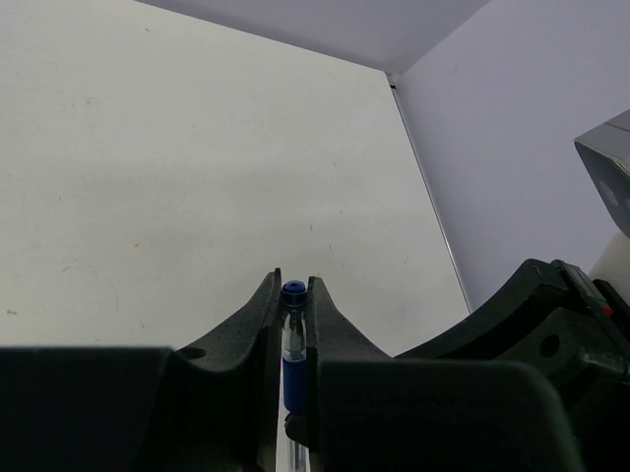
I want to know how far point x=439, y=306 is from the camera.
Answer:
62 cm
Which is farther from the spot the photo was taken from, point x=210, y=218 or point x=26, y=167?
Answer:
point x=210, y=218
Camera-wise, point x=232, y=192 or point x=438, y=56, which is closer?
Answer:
point x=232, y=192
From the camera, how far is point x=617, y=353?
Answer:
11 cm
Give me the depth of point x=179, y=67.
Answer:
46 cm
